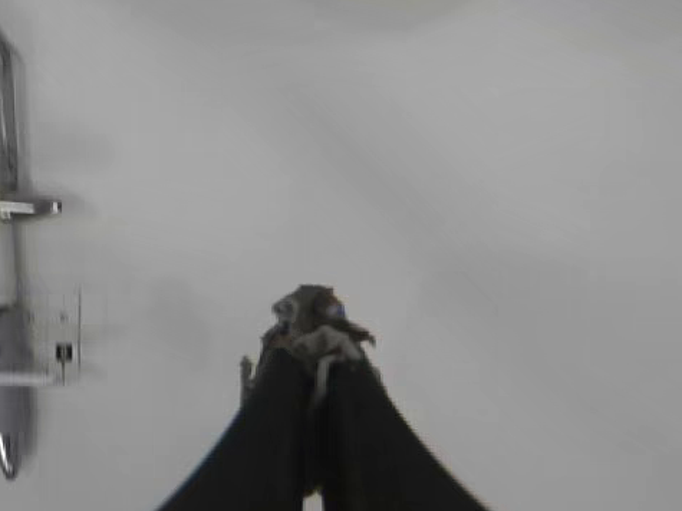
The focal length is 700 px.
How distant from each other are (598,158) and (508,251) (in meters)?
0.041

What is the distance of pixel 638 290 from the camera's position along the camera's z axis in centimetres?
23.8

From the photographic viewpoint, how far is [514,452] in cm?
24.6

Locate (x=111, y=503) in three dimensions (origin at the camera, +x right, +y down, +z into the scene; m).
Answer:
(-0.077, 0.083, 0.239)

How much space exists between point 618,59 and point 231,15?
0.400ft

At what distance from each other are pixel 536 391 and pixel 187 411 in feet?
0.383

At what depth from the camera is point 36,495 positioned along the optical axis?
9.34 inches

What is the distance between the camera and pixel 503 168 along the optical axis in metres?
0.228

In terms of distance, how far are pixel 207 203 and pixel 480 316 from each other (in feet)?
0.319

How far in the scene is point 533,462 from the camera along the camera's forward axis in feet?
0.809

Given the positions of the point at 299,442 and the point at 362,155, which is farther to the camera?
the point at 362,155

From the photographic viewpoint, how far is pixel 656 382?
9.61 inches

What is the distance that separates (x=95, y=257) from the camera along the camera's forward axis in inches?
8.86

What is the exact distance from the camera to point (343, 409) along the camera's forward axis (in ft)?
0.313

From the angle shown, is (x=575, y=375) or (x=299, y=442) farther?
(x=575, y=375)

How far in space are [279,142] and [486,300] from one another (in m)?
0.086

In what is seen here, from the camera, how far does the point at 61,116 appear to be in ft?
0.711

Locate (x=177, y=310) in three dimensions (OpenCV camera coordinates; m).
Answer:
(-0.054, 0.018, 0.230)

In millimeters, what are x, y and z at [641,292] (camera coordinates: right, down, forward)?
(99, 12, 238)

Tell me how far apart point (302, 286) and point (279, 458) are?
5.81 inches
